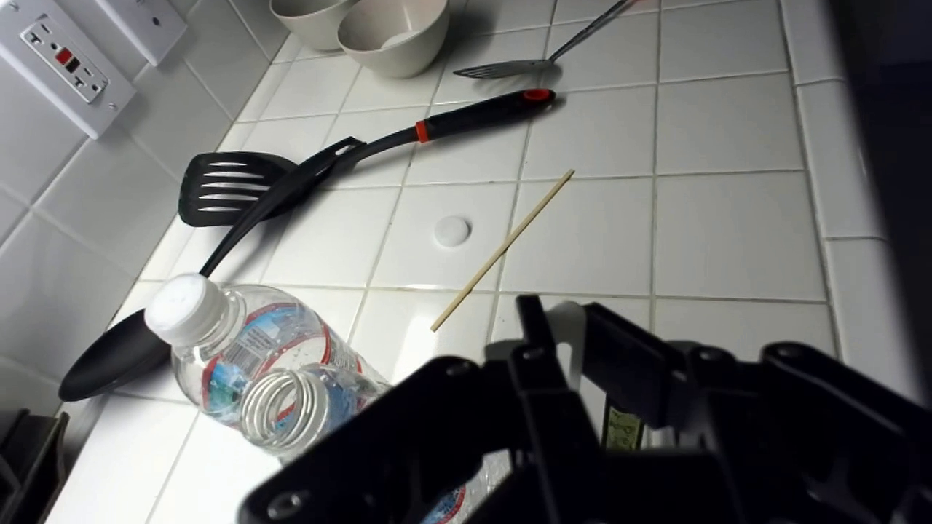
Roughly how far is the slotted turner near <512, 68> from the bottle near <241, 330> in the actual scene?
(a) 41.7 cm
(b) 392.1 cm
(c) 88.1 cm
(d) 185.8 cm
a
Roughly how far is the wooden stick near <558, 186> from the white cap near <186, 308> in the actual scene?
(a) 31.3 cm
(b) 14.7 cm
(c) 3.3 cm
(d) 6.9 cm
a
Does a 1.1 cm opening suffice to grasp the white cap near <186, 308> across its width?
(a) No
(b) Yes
a
